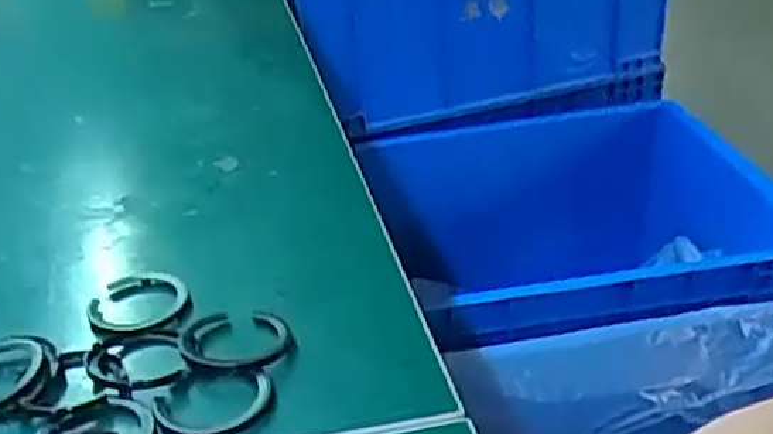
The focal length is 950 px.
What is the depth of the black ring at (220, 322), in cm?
43.1
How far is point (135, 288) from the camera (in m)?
0.464
